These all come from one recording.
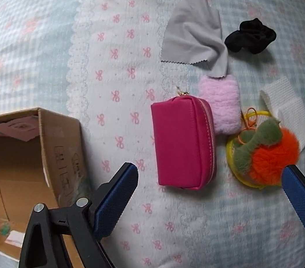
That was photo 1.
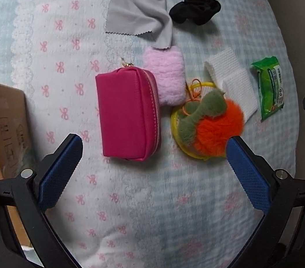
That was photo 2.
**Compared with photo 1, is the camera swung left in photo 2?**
no

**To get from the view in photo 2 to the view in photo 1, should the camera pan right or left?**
left

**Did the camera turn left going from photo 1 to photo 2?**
no

